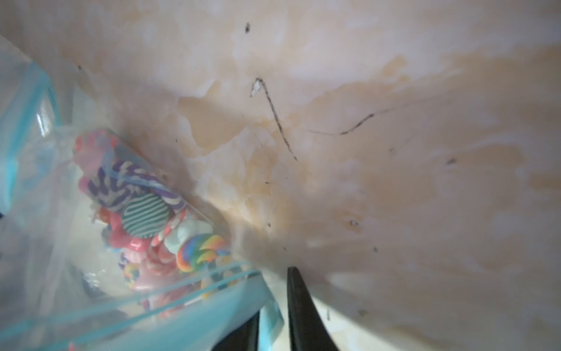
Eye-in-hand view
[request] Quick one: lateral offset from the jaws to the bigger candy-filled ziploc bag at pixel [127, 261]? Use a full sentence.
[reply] For the fingers to line up with the bigger candy-filled ziploc bag at pixel [127, 261], the hand should shift 8.6 cm to the left.
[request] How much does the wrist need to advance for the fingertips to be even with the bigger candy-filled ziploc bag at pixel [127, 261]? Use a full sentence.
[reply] The gripper's remaining advance to be level with the bigger candy-filled ziploc bag at pixel [127, 261] is 1.7 cm.
